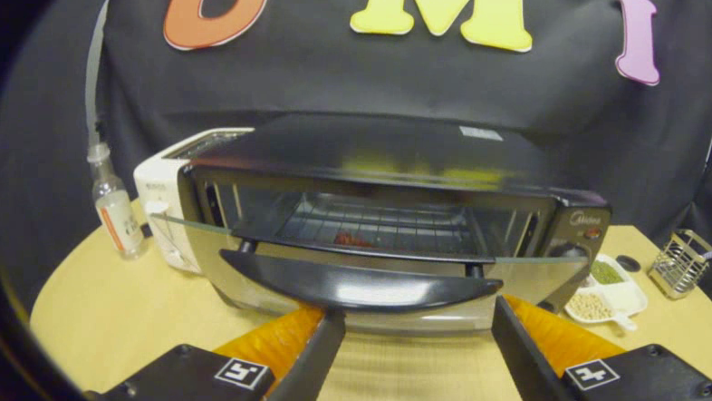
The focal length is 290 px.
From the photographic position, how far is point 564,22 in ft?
1.196

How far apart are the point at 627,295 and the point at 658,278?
119 mm

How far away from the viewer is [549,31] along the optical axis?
1.261ft

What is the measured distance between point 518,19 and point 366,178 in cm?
52.3

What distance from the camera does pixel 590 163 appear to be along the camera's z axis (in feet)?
1.596

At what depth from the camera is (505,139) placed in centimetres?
30.2

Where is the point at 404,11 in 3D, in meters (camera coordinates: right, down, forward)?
(0.064, -0.393, 0.419)

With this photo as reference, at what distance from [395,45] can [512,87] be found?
0.779 ft

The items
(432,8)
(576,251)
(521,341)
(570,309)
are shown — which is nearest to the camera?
(521,341)

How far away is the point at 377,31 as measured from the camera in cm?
44.2

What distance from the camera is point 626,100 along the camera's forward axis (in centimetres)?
39.9

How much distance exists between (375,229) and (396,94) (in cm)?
28.5

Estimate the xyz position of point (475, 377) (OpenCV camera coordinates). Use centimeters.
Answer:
(10.0, 19.8, 21.2)

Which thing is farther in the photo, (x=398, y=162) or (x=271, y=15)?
(x=271, y=15)

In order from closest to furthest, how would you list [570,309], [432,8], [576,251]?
[576,251] < [570,309] < [432,8]

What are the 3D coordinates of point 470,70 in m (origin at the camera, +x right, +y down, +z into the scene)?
(0.196, -0.273, 0.451)

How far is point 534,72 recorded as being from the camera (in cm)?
42.8

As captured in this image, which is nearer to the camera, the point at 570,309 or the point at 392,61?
the point at 570,309

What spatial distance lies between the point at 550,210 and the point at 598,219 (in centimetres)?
4.2

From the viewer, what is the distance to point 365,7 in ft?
1.389

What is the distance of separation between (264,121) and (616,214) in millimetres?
877

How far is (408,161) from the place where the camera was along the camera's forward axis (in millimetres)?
215

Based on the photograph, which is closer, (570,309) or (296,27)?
(570,309)
